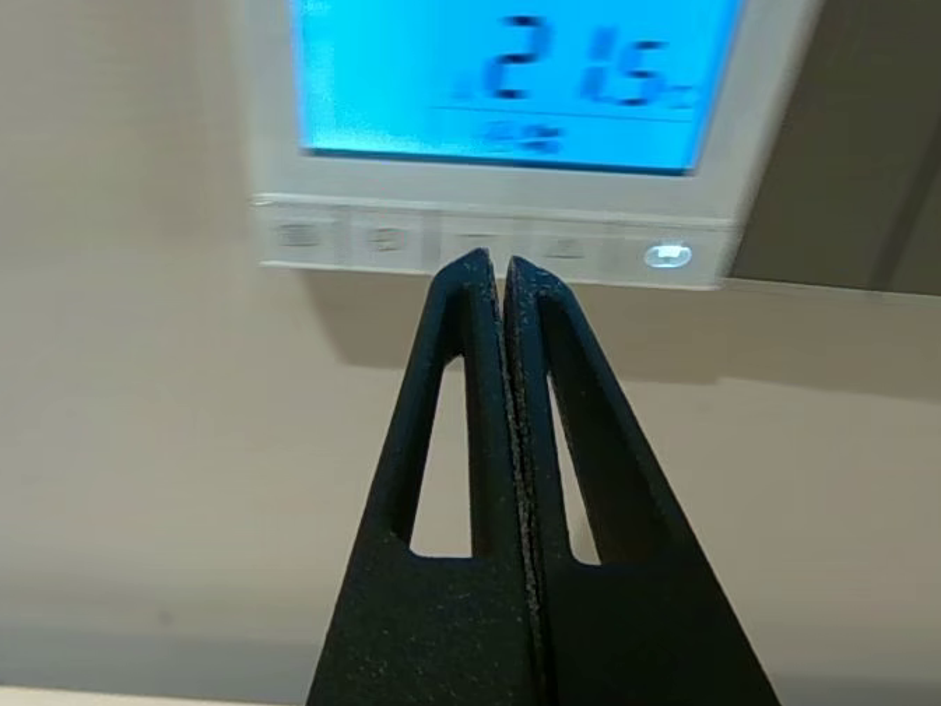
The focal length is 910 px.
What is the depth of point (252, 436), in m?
0.238
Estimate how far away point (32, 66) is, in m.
0.165
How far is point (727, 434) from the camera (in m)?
0.226
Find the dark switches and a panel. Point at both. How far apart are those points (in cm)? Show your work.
Dark switches: at (568, 249), depth ≈ 16.5 cm
Panel: at (509, 9), depth ≈ 13.5 cm
Offset across the image ≈ 3.6 cm
Depth offset = 16.5 - 13.5 = 3.0 cm
Total distance = √(offset across the image² + depth offset²) = √(3.6² + 3.0²) = 4.7 cm
